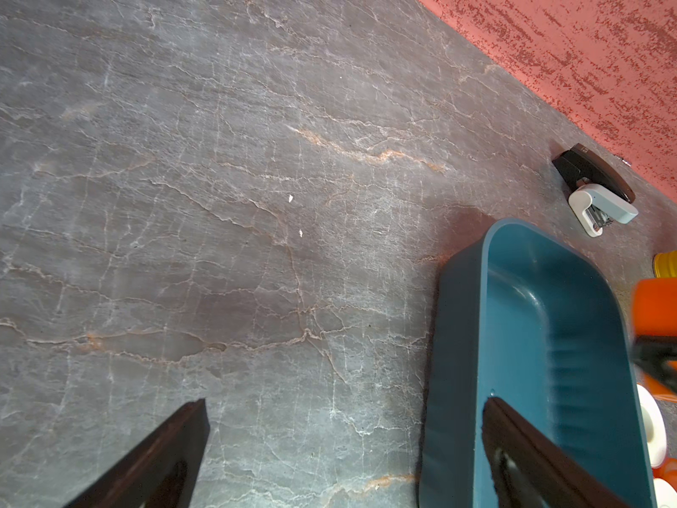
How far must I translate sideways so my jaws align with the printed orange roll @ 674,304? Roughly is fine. right: 0.18m
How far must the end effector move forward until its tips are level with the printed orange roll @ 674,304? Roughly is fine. 0.07m
